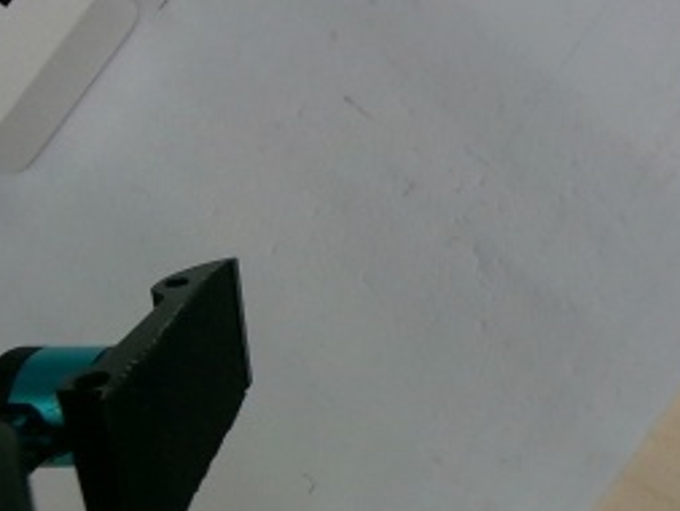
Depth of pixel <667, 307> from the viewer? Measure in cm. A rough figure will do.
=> 23 cm
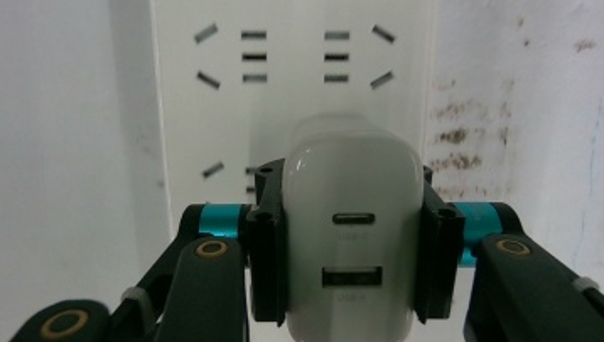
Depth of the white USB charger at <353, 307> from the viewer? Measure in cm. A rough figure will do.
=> 8 cm
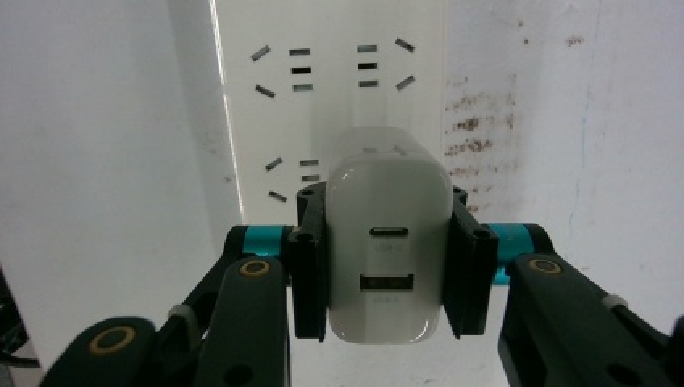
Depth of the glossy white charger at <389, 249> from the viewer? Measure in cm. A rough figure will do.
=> 9 cm
